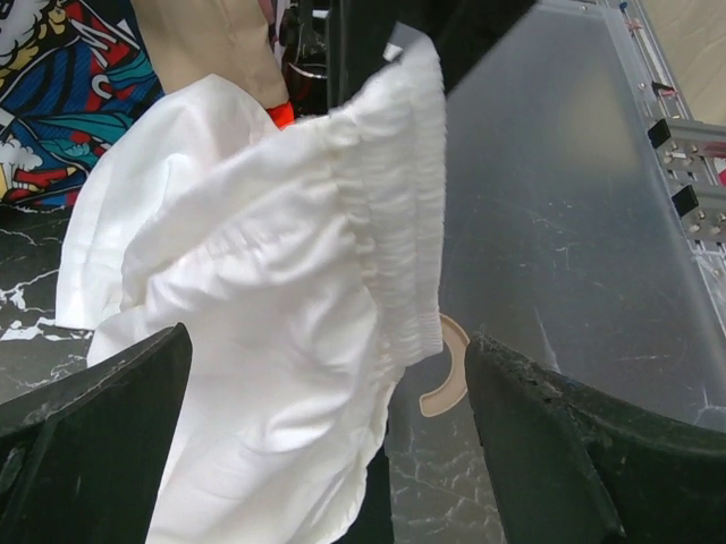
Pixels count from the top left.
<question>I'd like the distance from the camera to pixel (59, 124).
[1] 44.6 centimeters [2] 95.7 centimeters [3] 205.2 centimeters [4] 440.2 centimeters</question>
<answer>[1] 44.6 centimeters</answer>
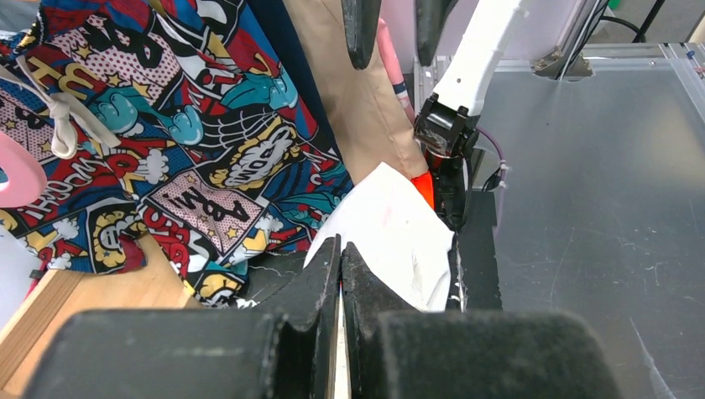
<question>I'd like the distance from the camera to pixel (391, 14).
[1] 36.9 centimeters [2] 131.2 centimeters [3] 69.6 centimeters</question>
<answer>[3] 69.6 centimeters</answer>
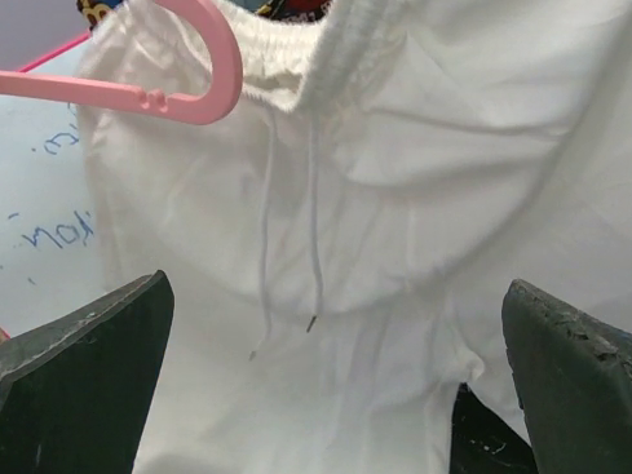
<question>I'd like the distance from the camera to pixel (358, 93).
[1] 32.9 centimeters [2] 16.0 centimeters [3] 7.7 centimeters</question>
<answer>[1] 32.9 centimeters</answer>
